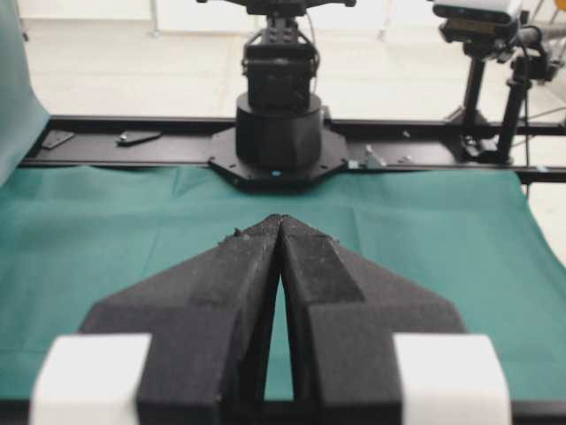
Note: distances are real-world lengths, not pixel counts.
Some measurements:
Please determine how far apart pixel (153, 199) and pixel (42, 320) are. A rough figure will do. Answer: 202 mm
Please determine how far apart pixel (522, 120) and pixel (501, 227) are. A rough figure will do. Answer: 277 mm
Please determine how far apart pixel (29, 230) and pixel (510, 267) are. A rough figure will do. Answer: 486 mm
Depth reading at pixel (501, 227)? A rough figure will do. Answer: 621 mm
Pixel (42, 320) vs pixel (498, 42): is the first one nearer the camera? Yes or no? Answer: yes
